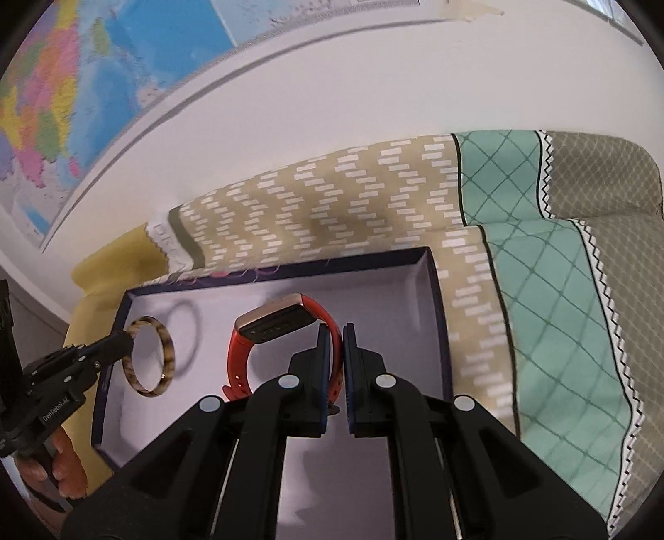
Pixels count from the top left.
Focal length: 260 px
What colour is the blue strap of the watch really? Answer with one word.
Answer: Red
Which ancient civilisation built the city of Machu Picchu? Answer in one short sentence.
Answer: The Inca built Machu Picchu.
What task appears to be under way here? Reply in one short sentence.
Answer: Grippers seem to be handling a watch and a ring-shaped object at a shallow tray.
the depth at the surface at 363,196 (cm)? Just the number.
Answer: 20.6
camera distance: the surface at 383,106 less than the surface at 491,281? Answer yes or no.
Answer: no
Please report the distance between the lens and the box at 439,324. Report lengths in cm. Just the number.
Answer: 11.2
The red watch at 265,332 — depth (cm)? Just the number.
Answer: 12.8
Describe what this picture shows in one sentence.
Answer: A black gripper reaches towards a red-strapped watch over a pale, dark-rimmed tray, while another gripper at the left is by a gold-coloured ring, with patterned fabric and part of a colourful map behind.
